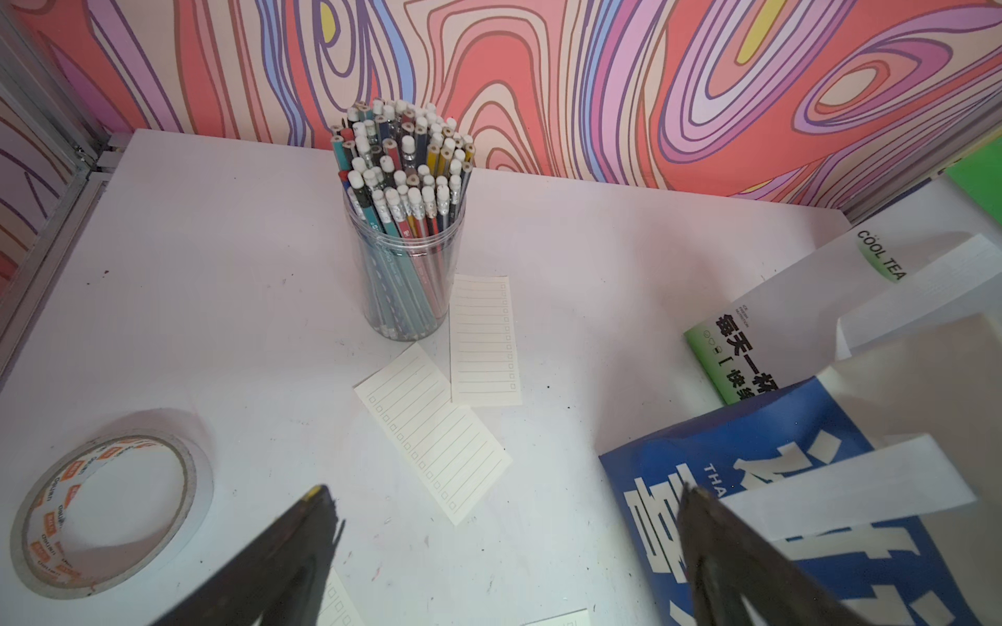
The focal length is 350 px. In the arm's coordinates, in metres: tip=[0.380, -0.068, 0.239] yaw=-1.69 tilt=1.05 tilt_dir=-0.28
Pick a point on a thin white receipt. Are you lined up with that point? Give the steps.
Thin white receipt: pixel (436, 431)
Spot straight below the gripper: (430, 532)
Offset right in the picture ≈ -0.002 m
Offset up in the picture ≈ 0.073 m
Picture right, in the arm's axes = (cos(yaw), sin(yaw)) = (cos(-1.69), sin(-1.69)) = (-0.119, -0.993)
Picture up, in the arm's axes = (-sin(yaw), cos(yaw)) = (0.993, -0.119)
Move = offset right * picture right + offset up * picture up = -0.002 * (-0.119, -0.993) + 0.073 * (0.993, -0.119) = (0.073, -0.007) m
Target = tip + move = (0.380, -0.068) + (0.073, -0.007) = (0.453, -0.075) m
Length of the move = sqrt(0.073^2 + (-0.007)^2) = 0.073 m
Lined up (within 0.02 m)? 0.073 >= 0.02, so no
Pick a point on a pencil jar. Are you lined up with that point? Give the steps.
Pencil jar: pixel (405, 268)
Spot straight below the gripper: (430, 532)
Offset right in the picture ≈ -0.043 m
Offset up in the picture ≈ 0.151 m
Picture right, in the arm's axes = (cos(yaw), sin(yaw)) = (cos(-1.69), sin(-1.69)) = (-0.119, -0.993)
Picture up, in the arm's axes = (-sin(yaw), cos(yaw)) = (0.993, -0.119)
Move = offset right * picture right + offset up * picture up = -0.043 * (-0.119, -0.993) + 0.151 * (0.993, -0.119) = (0.155, 0.025) m
Target = tip + move = (0.380, -0.068) + (0.155, 0.025) = (0.535, -0.043) m
Length of the move = sqrt(0.155^2 + 0.025^2) = 0.157 m
Lined up (within 0.02 m)? 0.157 >= 0.02, so no
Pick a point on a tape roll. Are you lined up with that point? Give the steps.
Tape roll: pixel (133, 481)
Spot straight below the gripper: (430, 532)
Offset right in the picture ≈ -0.206 m
Offset up in the picture ≈ 0.029 m
Picture right, in the arm's axes = (cos(yaw), sin(yaw)) = (cos(-1.69), sin(-1.69)) = (-0.119, -0.993)
Picture up, in the arm's axes = (-sin(yaw), cos(yaw)) = (0.993, -0.119)
Move = offset right * picture right + offset up * picture up = -0.206 * (-0.119, -0.993) + 0.029 * (0.993, -0.119) = (0.053, 0.201) m
Target = tip + move = (0.380, -0.068) + (0.053, 0.201) = (0.433, 0.133) m
Length of the move = sqrt(0.053^2 + 0.201^2) = 0.208 m
Lined up (within 0.02 m)? 0.208 >= 0.02, so no
